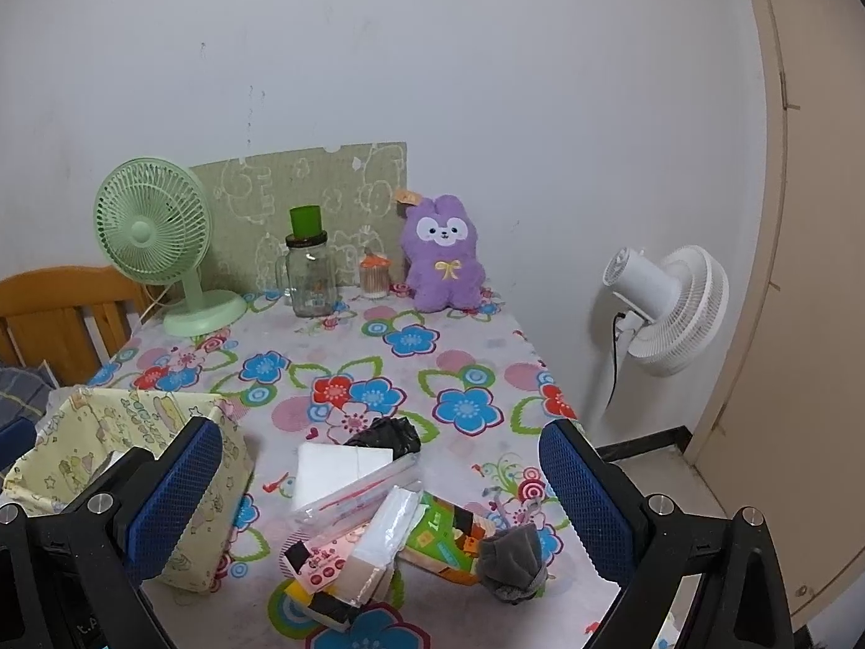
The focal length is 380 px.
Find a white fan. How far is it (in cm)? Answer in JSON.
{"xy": [678, 299], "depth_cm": 59.3}
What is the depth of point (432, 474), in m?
0.347
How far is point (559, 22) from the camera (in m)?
0.551
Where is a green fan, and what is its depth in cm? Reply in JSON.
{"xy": [153, 212], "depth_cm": 49.5}
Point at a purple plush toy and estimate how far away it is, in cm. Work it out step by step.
Pixel: (446, 275)
Edge pixels: (409, 259), (475, 249)
Span in the image = sqrt((475 - 409)^2 + (259 - 249)^2) = 67 px
Actual span: about 11.9 cm
Distance = focal length * actual span / span in the image = 380 * 11.9 / 67 = 67.5 cm
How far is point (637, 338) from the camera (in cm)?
67.9
